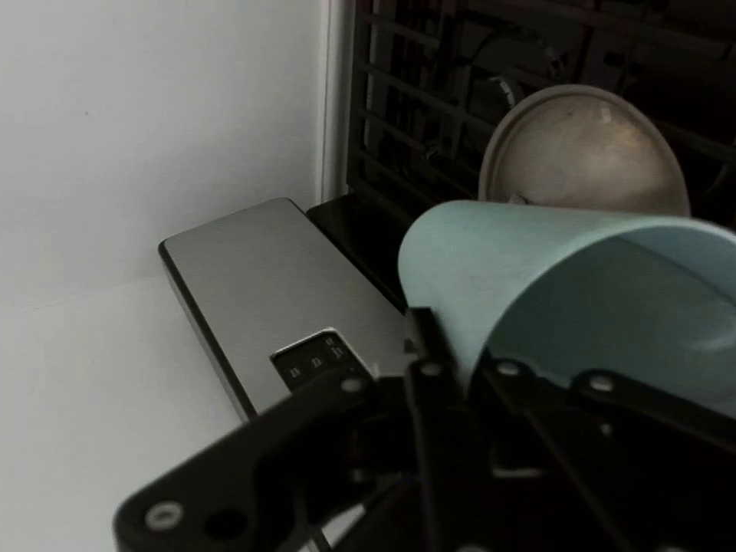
### How much distance separates the camera from point x=726, y=428 in metres? Number only.
0.108

### What depth does the camera see point x=268, y=353 at in metres? Number only.
0.497

### how far away is point x=169, y=225 from the camera in this shot
[metres] Number only.
0.751

